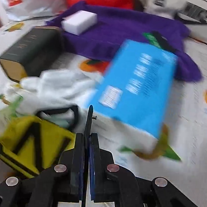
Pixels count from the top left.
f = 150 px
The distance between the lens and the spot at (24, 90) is 23.3 centimeters.
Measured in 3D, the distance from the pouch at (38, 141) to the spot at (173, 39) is 33.7 centimeters.
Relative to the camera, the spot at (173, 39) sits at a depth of 30.6 centimeters.
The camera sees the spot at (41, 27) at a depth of 28.3 centimeters.
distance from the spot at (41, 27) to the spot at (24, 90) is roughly 15.3 centimeters
